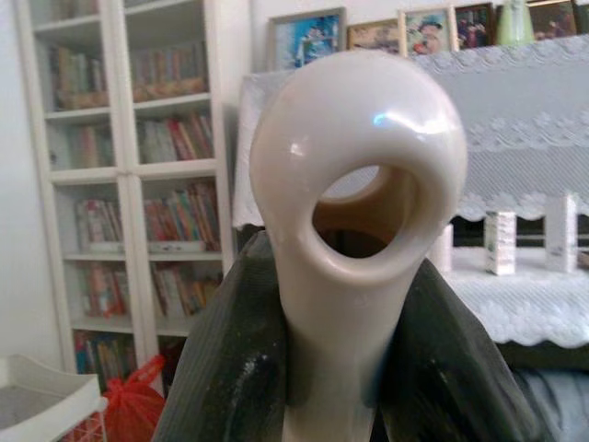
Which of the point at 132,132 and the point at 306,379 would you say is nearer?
the point at 306,379

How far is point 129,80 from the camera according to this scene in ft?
3.79

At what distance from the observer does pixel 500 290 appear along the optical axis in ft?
2.15

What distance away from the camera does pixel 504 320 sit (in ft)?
2.12

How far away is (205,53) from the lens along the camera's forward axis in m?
1.15

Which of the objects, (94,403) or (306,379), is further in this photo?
(94,403)

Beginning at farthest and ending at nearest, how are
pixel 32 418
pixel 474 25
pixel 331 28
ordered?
1. pixel 331 28
2. pixel 474 25
3. pixel 32 418

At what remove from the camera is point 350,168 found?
0.184 ft

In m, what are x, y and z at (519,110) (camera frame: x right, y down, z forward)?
(0.504, -0.251, 0.839)

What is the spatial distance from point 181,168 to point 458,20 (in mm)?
893

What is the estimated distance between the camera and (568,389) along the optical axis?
2.195 ft

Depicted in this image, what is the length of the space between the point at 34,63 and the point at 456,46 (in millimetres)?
1281

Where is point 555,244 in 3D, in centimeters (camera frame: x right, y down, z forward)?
(49.9, 4.6, 71.5)

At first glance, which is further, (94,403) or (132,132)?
(132,132)

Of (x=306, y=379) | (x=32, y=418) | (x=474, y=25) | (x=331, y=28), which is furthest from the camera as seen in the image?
(x=331, y=28)

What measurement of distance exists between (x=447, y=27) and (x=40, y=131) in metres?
1.28

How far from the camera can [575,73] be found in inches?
31.93

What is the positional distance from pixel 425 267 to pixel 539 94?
0.96 meters

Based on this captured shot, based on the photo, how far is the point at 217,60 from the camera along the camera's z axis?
1080mm

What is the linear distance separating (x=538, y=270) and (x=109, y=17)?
52.80 inches

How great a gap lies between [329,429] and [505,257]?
74.0 centimetres

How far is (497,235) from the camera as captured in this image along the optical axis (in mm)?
702

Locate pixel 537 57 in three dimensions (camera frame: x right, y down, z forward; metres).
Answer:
(0.535, -0.364, 0.822)
